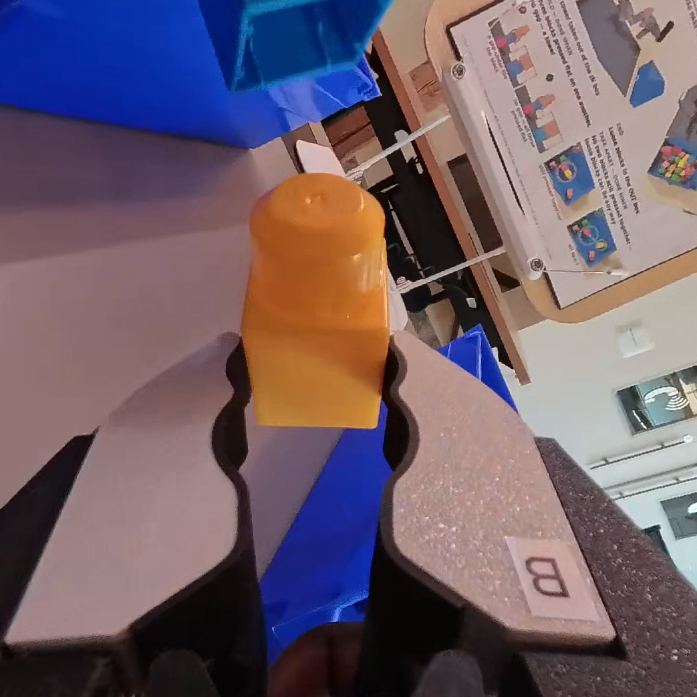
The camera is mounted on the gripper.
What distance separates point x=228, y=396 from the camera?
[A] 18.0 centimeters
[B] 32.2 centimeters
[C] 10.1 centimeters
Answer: C
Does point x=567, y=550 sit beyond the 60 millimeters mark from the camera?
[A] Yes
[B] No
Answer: A
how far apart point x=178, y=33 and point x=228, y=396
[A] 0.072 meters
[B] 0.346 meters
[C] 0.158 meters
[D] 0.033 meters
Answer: C
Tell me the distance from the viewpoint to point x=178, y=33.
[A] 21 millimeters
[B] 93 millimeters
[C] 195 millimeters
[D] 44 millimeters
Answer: C
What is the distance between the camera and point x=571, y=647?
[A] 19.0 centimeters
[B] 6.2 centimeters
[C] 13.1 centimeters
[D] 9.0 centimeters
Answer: B
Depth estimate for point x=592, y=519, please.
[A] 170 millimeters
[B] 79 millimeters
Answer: B
